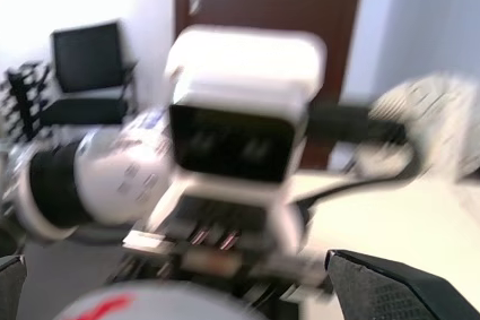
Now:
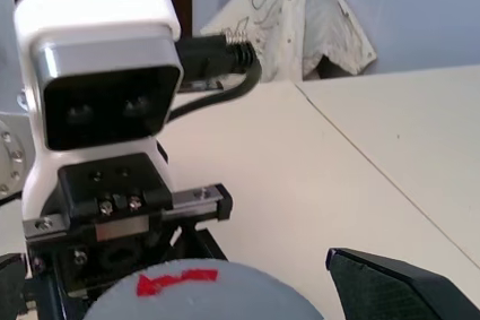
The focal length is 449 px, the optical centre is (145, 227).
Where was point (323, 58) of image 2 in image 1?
out of view
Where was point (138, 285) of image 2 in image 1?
moved
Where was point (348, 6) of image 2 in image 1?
out of view
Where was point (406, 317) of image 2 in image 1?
on the gripper
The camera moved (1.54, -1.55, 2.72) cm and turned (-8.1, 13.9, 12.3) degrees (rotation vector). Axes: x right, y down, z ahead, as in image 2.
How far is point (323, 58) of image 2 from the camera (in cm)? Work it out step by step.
In image 1: out of view, so can't triangulate
Estimated depth ≈ 114.5 cm
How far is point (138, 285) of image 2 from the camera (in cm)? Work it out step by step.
In image 1: it moved, so can't triangulate
Estimated depth ≈ 9.3 cm
